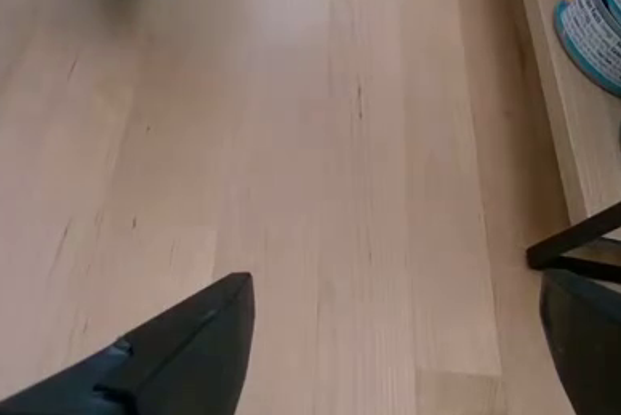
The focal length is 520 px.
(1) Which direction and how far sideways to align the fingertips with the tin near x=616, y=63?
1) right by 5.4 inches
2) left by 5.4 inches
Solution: 1
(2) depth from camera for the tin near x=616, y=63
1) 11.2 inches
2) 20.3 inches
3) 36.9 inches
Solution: 1
